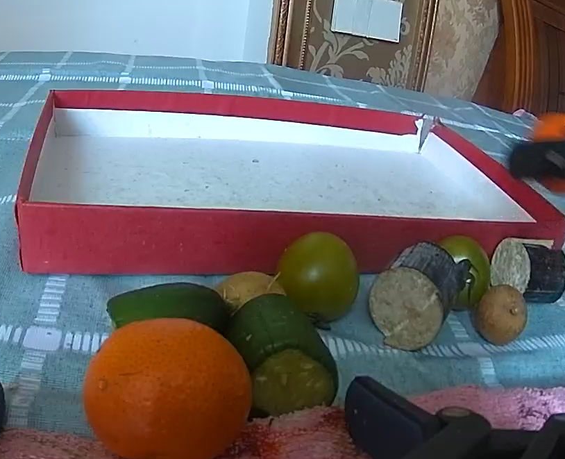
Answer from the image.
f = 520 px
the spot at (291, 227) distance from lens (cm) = 22.1
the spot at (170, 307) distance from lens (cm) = 15.8
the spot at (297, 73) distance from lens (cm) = 70.9
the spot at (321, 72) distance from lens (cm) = 100.1
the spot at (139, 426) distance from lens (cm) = 11.2
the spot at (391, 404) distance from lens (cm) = 11.5
